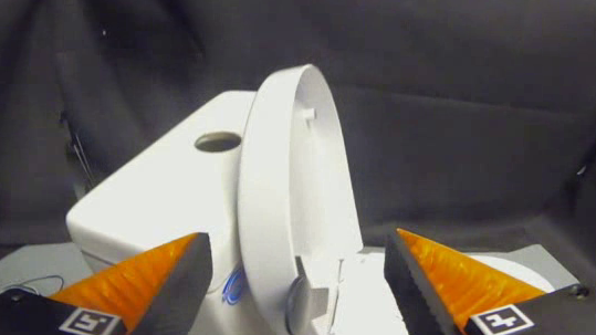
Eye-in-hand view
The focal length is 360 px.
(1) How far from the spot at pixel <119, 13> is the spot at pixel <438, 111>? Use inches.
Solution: It's about 37.3 inches.
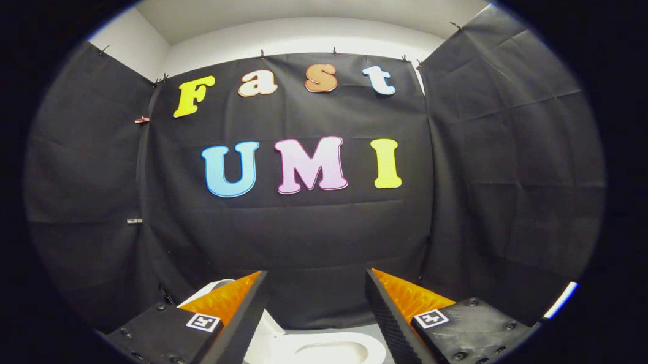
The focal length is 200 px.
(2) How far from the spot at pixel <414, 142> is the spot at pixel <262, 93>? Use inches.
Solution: It's about 37.6 inches.
